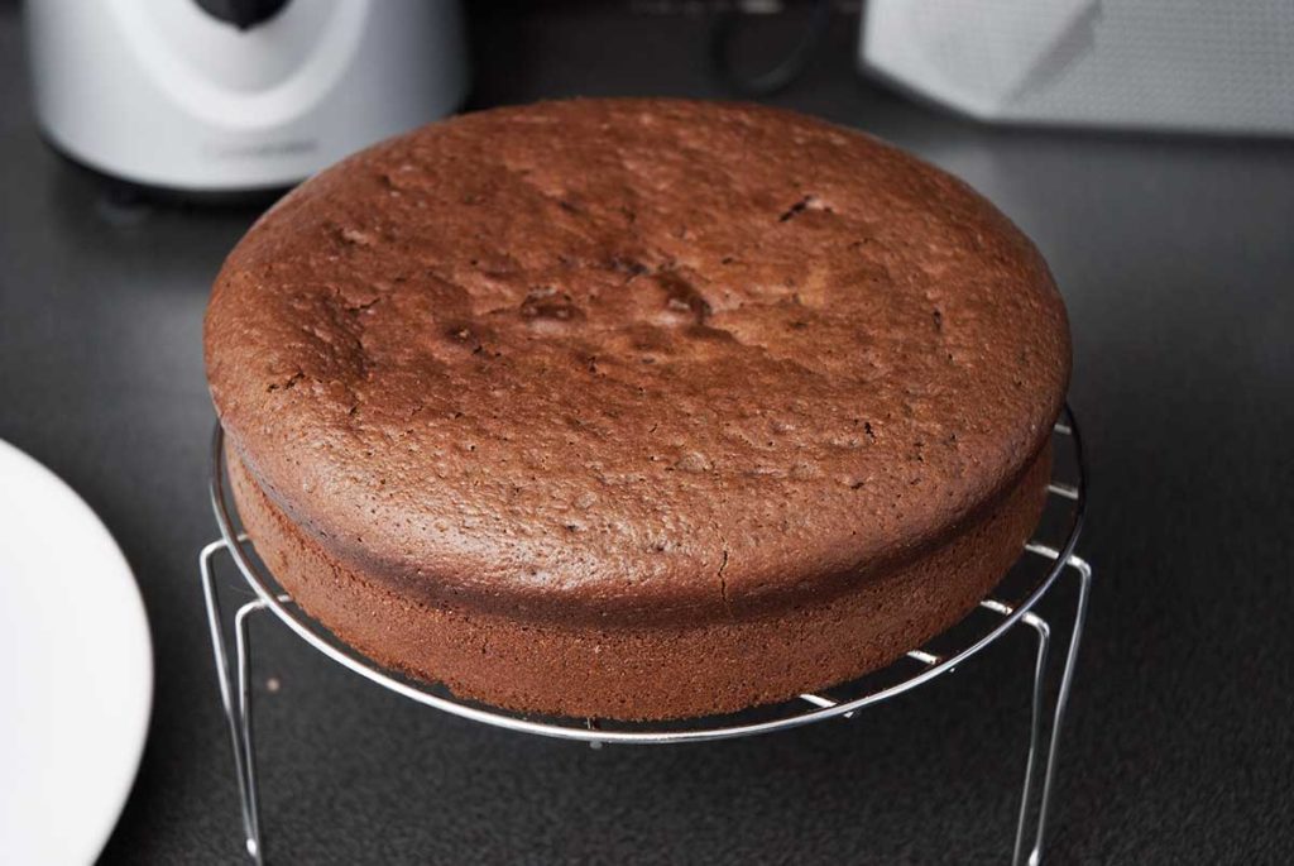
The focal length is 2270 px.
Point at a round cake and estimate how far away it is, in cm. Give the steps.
Location: (640, 403)
Edges: (212, 391), (1060, 403)
Apparent span = √((1060 − 212)² + (403 − 391)²) = 848 px
Real span ≈ 22.5 cm
Depth = focal length × real span ÷ apparent span = 2270 × 22.5 ÷ 848 = 60.2 cm
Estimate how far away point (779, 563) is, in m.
0.566
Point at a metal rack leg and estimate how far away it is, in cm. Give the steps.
Location: (229, 699)
Edges: (214, 541), (258, 865)
Apparent span = √((258 − 214)² + (865 − 541)²) = 327 px
Real span ≈ 9.3 cm
Depth = focal length × real span ÷ apparent span = 2270 × 9.3 ÷ 327 = 64.6 cm
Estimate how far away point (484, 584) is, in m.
0.567
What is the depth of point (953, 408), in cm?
59.4
